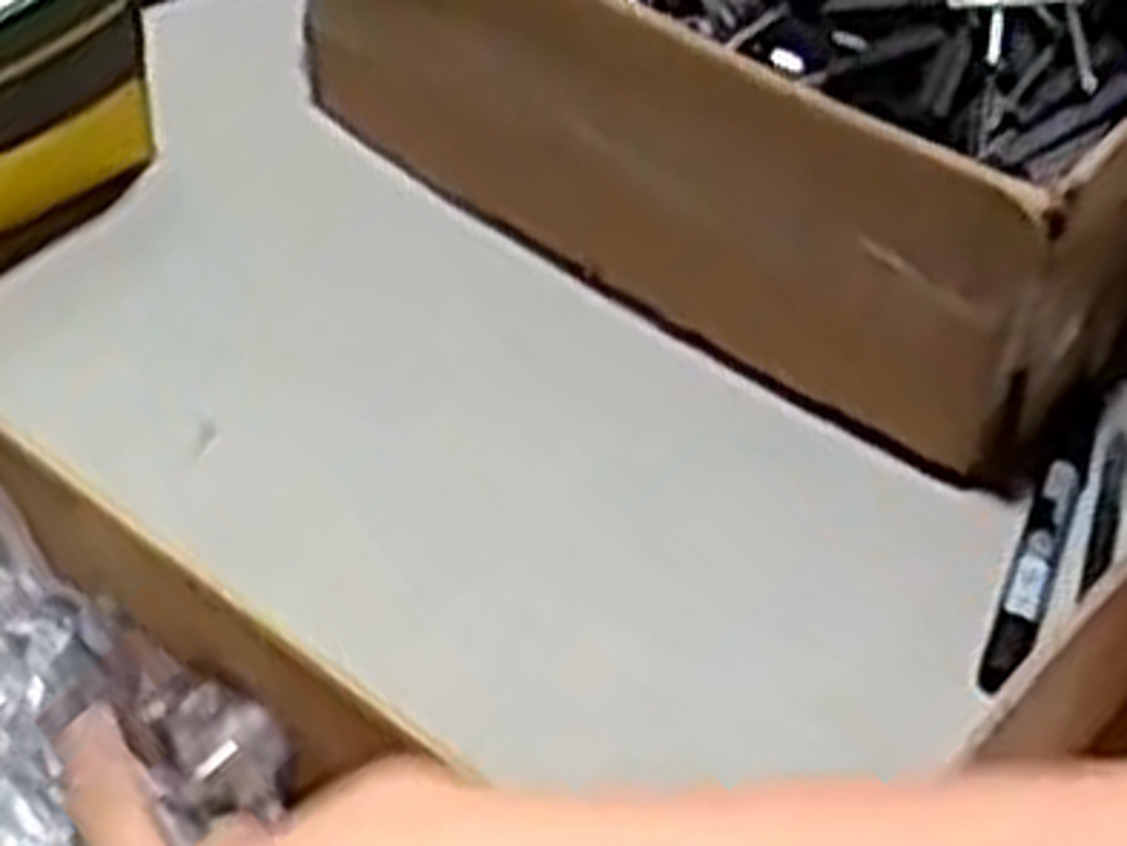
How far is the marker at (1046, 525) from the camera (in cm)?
73.2
